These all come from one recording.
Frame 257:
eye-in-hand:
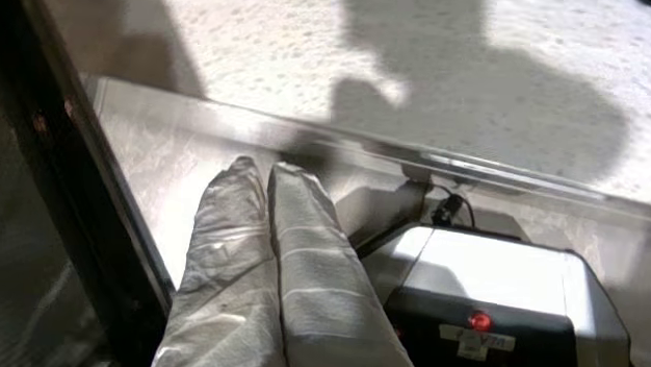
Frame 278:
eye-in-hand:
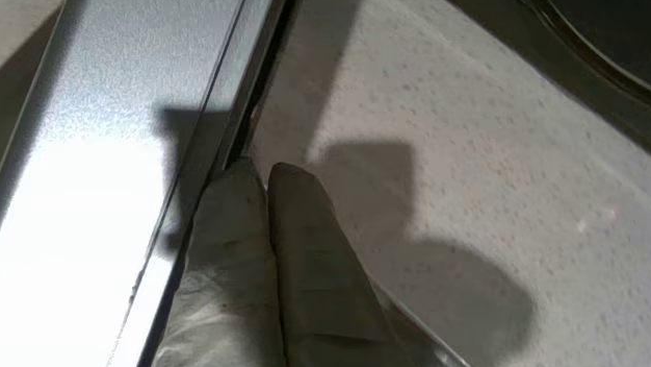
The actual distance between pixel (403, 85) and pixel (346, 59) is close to 3.6 cm.
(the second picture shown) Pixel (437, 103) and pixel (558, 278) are 12.4 cm apart.
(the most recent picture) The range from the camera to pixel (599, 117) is 43.9 cm.
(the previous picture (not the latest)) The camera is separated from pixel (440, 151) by 38.9 cm.
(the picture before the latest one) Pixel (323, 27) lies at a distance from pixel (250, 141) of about 7.4 cm.
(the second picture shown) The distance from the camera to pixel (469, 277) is 41.3 cm.
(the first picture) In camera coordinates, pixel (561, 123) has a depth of 39.7 cm.
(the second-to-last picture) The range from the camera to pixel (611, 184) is 40.0 cm.
